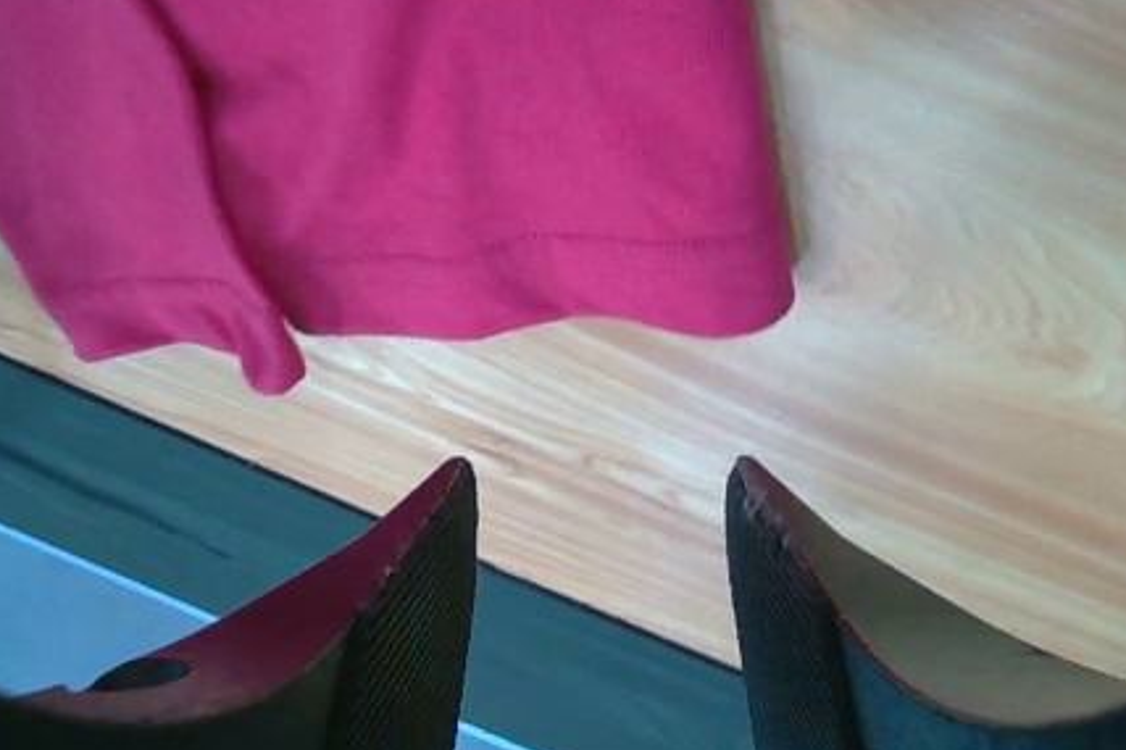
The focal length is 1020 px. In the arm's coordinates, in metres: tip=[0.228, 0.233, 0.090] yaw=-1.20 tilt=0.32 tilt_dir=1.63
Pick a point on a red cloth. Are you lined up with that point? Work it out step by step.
Red cloth: at (319, 22)
Spot straight below the gripper: (704, 223)
Offset right in the picture ≈ -0.078 m
Offset up in the picture ≈ 0.027 m
Picture right, in the arm's axes = (cos(yaw), sin(yaw)) = (cos(-1.20), sin(-1.20)) = (0.362, -0.932)
Picture up, in the arm's axes = (-sin(yaw), cos(yaw)) = (0.932, 0.362)
Move = offset right · picture right + offset up · picture up = -0.078 · (0.362, -0.932) + 0.027 · (0.932, 0.362) = (-0.003, 0.082) m
New position = tip + move = (0.228, 0.233) + (-0.003, 0.082) = (0.225, 0.315) m
Length of the move = √((-0.003)² + 0.082²) = 0.082 m
Lined up (within 0.02 m)? 0.082 ≥ 0.02, so no
